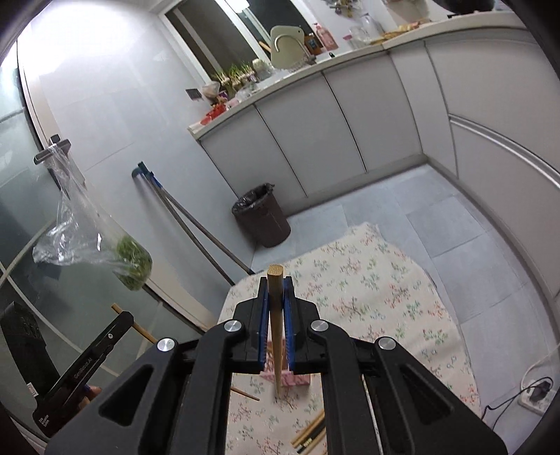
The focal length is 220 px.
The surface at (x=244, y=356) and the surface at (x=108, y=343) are 181 mm apart.
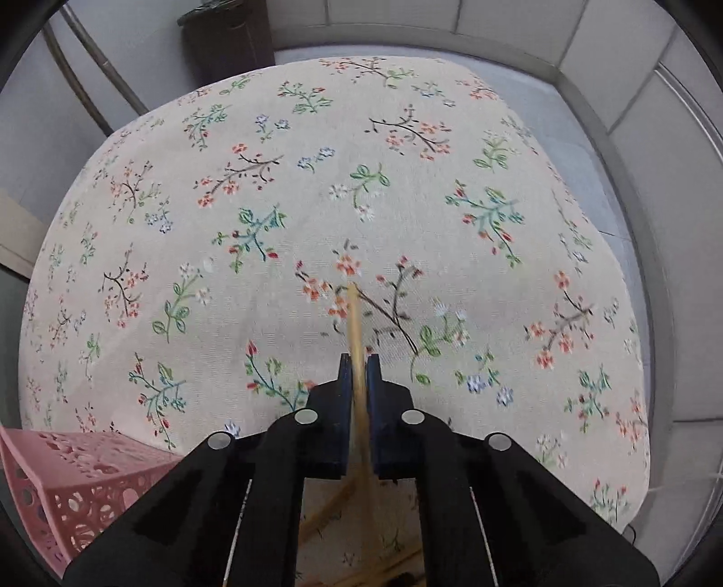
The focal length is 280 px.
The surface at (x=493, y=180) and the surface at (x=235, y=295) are 163 mm apart.
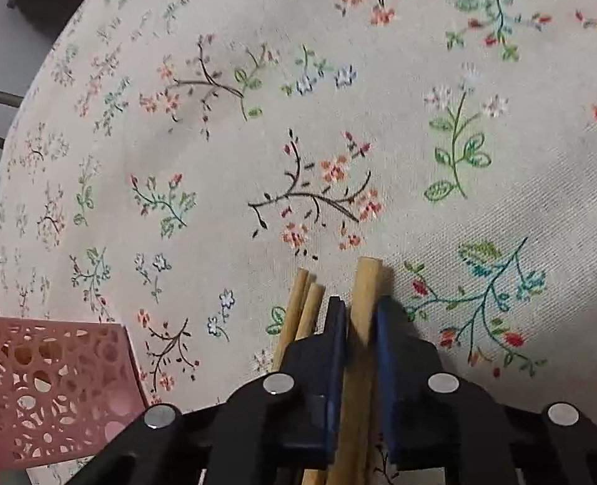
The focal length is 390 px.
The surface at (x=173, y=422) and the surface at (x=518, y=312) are 99 mm apart.
